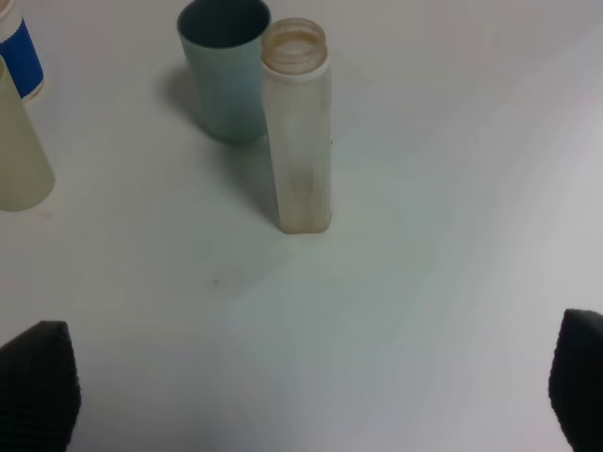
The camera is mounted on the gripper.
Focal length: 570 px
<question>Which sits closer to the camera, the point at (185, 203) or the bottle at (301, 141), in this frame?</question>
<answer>The bottle at (301, 141)</answer>
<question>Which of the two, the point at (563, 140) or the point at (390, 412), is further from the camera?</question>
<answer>The point at (563, 140)</answer>
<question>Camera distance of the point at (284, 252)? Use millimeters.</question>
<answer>Approx. 400 millimetres</answer>
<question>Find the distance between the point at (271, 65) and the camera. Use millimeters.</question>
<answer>Approx. 306 millimetres</answer>
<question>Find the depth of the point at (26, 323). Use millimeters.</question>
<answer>Approx. 367 millimetres</answer>
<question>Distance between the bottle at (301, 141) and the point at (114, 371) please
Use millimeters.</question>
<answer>Approx. 177 millimetres</answer>
